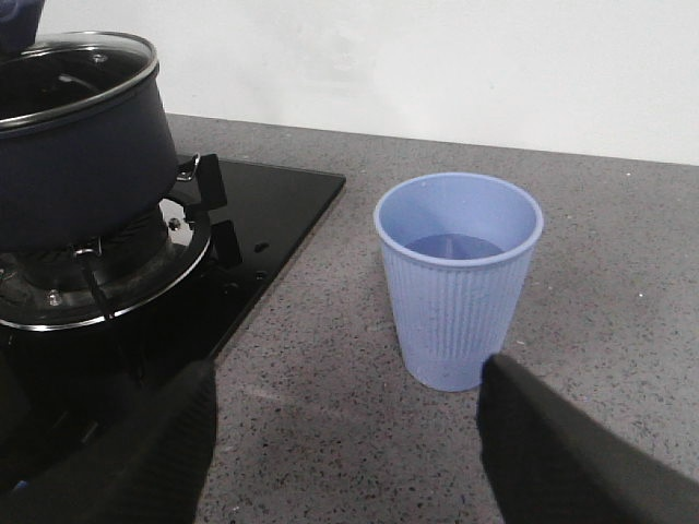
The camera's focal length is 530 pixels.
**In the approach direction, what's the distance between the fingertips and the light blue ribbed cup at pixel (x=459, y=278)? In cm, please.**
12.4 cm

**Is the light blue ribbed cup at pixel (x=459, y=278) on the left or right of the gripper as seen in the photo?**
Right

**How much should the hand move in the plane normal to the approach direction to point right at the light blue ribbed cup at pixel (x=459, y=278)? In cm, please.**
4.9 cm to the right, then 2.7 cm down

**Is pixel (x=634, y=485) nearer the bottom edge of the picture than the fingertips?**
Yes

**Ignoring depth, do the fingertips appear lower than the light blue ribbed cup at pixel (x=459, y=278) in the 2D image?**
Yes

